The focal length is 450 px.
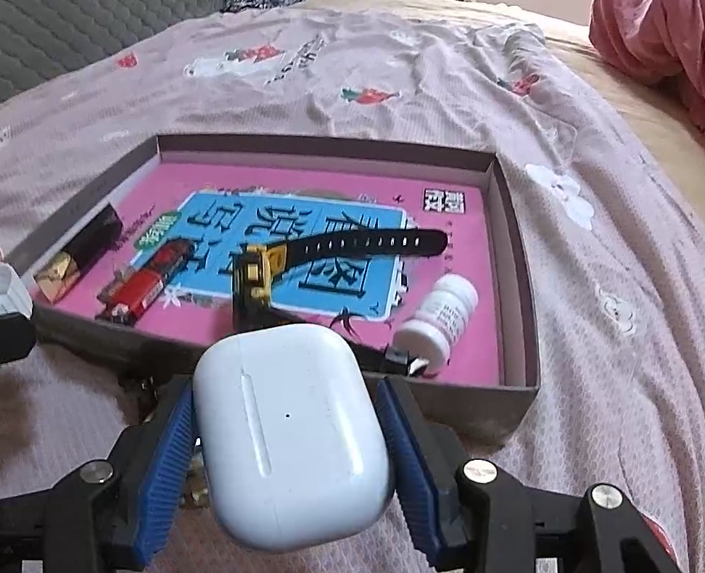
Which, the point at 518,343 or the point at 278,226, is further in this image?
the point at 278,226

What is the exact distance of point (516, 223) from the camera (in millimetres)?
256

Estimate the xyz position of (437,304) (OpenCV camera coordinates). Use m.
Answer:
(0.040, 0.009, 0.205)

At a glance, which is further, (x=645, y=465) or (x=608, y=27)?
(x=608, y=27)

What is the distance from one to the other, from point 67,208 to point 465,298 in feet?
0.91

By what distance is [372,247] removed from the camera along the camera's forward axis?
0.878 feet

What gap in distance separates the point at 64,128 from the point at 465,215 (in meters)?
0.48

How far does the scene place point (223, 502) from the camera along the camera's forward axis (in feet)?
0.28

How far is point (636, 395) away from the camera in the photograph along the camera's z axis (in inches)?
8.02

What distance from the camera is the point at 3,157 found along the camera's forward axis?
1.276ft

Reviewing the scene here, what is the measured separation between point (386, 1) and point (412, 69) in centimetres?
99.6

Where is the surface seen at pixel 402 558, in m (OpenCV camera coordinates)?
(0.023, 0.106, 0.151)

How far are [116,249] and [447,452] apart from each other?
272 millimetres

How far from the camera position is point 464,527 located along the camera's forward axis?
0.07m

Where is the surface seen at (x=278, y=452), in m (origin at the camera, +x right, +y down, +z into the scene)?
(-0.016, 0.037, 0.093)

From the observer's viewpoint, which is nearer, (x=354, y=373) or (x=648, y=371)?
(x=354, y=373)

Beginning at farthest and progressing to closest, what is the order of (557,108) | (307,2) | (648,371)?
(307,2) > (557,108) > (648,371)

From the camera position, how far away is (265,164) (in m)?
0.37

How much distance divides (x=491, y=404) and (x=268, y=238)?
0.588ft

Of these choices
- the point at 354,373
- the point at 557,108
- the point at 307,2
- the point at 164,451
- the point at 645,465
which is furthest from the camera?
the point at 307,2

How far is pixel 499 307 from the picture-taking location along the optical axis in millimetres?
239

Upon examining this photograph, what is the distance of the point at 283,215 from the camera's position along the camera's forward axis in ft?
1.02

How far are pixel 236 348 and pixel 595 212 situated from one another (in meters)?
0.36
